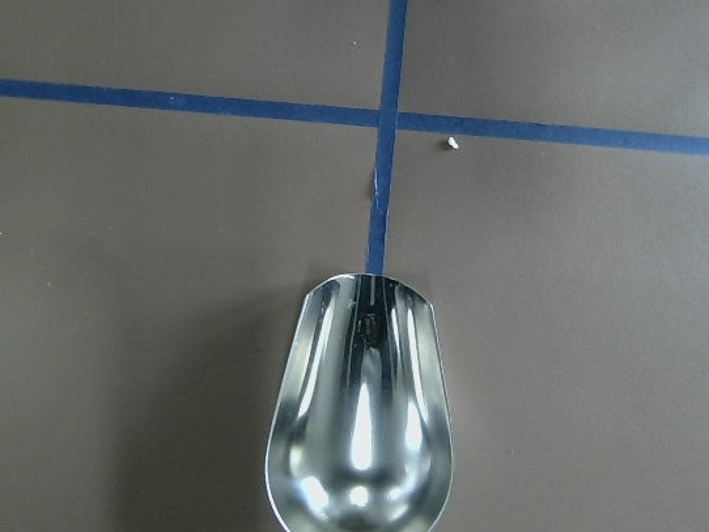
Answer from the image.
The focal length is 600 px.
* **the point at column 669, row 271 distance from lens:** 13.6 inches
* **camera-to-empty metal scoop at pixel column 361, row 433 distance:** 12.5 inches
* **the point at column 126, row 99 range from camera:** 13.4 inches
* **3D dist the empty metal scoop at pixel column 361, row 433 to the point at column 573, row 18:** 10.2 inches
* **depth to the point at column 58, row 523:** 13.8 inches
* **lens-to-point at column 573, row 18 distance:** 13.4 inches
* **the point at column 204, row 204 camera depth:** 13.5 inches
